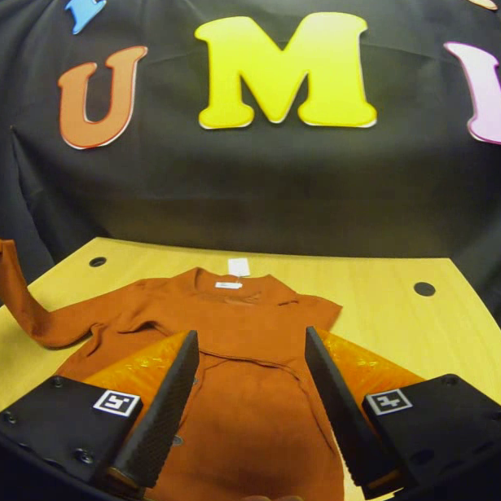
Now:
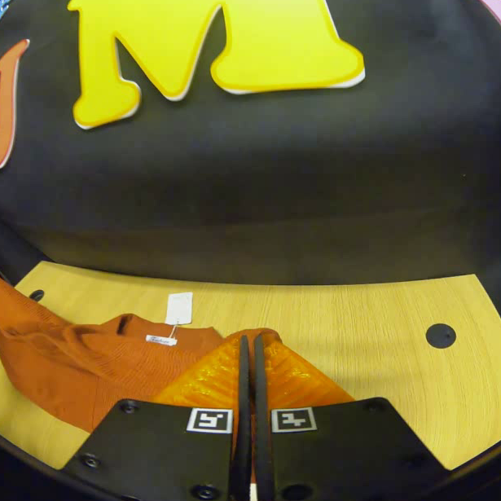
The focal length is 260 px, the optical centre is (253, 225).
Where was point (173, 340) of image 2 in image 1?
[239, 284]
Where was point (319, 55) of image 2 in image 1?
[355, 109]
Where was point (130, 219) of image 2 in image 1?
[220, 195]
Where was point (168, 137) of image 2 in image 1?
[267, 144]
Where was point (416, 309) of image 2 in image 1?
[408, 277]
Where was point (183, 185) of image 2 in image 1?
[269, 174]
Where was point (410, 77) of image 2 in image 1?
[399, 124]
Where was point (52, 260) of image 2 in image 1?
[109, 235]
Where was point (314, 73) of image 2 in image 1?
[351, 120]
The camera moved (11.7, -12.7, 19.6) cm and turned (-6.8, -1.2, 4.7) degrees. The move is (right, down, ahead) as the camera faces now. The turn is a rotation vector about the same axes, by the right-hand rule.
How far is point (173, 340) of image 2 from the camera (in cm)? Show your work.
Same point in image 1: (239, 284)
Lens distortion: too large to triangulate
Estimated depth ≈ 36.1 cm
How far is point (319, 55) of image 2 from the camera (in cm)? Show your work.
Same point in image 1: (355, 109)
Lens distortion: too large to triangulate
Estimated depth ≈ 19.3 cm
